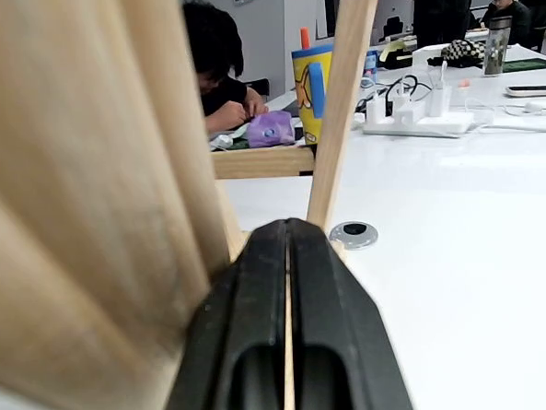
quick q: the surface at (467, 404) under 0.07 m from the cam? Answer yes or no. no
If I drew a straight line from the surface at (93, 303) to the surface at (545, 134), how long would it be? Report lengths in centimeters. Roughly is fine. 73 cm
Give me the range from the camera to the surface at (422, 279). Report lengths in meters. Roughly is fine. Somewhere near 0.27 m.
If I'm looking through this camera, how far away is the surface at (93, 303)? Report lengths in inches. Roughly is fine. Approximately 3 in.
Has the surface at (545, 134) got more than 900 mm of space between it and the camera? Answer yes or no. no
